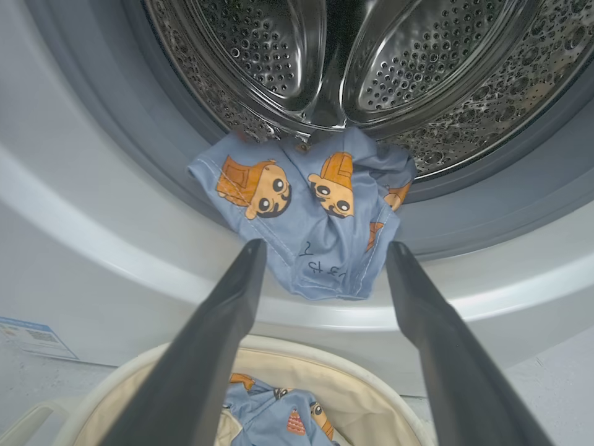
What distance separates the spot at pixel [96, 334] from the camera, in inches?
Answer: 13.6 inches
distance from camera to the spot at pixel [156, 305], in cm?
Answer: 28.3 centimeters
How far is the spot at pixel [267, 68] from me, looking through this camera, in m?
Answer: 0.476 meters
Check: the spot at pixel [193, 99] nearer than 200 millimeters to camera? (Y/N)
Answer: N
